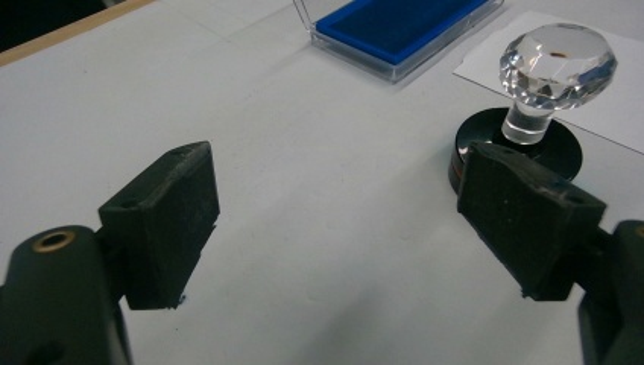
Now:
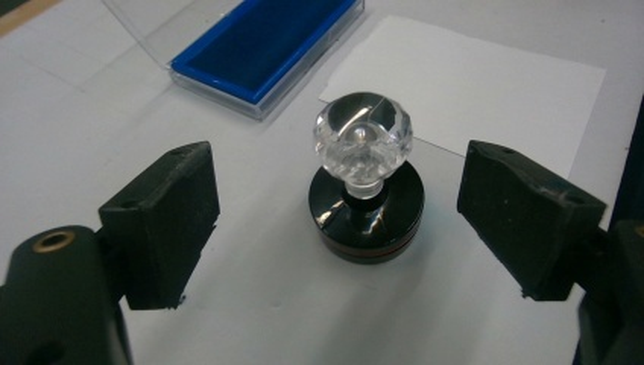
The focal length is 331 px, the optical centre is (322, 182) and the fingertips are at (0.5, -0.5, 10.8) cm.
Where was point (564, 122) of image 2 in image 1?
out of view
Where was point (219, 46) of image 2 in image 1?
[361, 15]
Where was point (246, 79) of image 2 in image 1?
[387, 44]
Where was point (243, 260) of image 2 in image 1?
[372, 194]
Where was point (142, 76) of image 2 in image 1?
[282, 35]
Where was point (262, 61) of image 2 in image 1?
[402, 32]
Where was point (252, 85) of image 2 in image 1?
[393, 50]
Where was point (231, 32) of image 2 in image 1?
[373, 6]
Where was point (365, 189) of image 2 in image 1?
[523, 135]
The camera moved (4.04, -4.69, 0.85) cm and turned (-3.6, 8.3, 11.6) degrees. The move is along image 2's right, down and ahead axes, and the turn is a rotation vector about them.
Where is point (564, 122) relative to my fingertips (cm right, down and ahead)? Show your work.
In image 1: out of view, so can't triangulate
Depth by eye ~ 18.6 cm
Right of the camera ~ 13.8 cm
Down from the camera ~ -3.4 cm
Offset = (right, down, depth) - fingertips = (13.8, -3.4, 18.6) - (0.5, -0.5, 10.8) = (13.3, -2.9, 7.8) cm
Would closing now pinch that exact spot? no
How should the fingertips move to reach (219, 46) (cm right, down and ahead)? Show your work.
In image 1: (361, 15)
Lens distortion: small
Without the rotation = (361, 15) rotated by (3.6, -8.3, -11.6) degrees = (276, -12)
Parallax in y = -12 - 46 = -58 px
Pixels from centre = -12 - 182 = -194 px
Depth = (focal length * move down - pixels from centre * move ahead) / parallax = (331 * (-4.69) - (-194) * 0.85) / (-58) = (-1552.39 - (-164.9)) / (-58) = -1387.49 / (-58) = 23.9 cm
Right of the camera ~ -7.5 cm
Down from the camera ~ -9.9 cm
Offset = (right, down, depth) - fingertips = (-7.5, -9.9, 23.9) - (0.5, -0.5, 10.8) = (-8.0, -9.4, 13.1) cm
Would closing now pinch that exact spot? no
